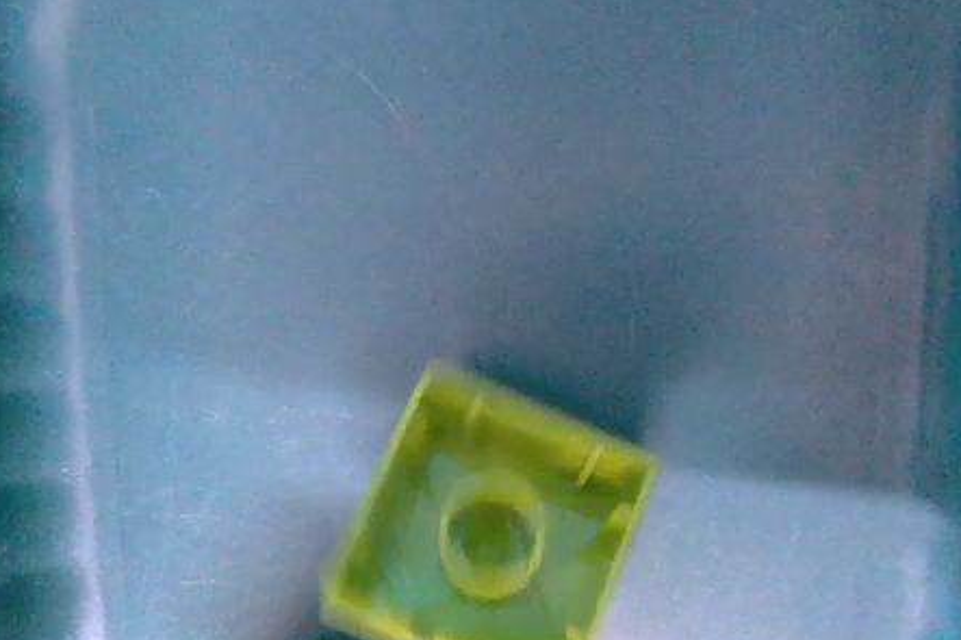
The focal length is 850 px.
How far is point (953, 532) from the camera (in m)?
0.11
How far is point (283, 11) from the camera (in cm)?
12.4
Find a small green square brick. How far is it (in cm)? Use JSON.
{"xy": [480, 556], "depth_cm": 11.3}
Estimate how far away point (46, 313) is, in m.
0.14
